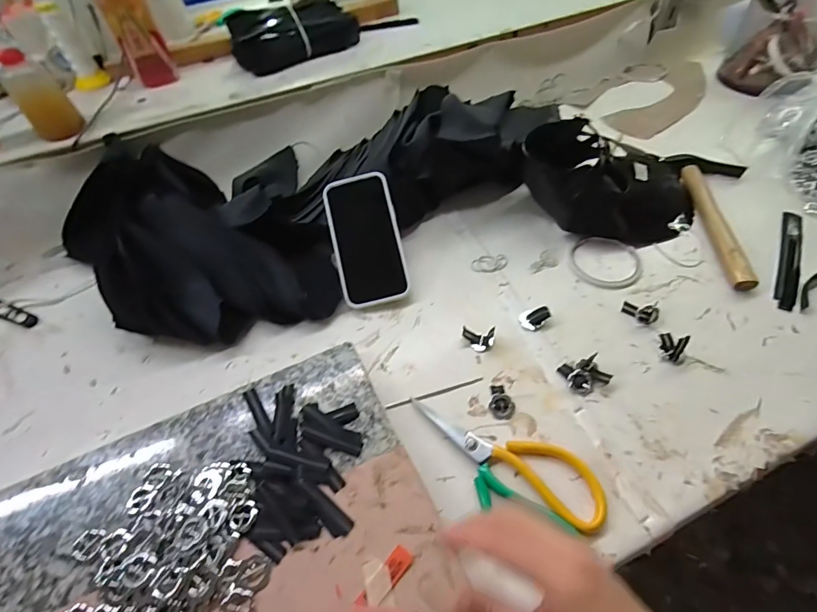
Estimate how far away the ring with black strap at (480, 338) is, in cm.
46.8
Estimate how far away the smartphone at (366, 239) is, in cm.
52.7
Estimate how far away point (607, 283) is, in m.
0.525
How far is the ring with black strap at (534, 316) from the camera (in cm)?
48.4
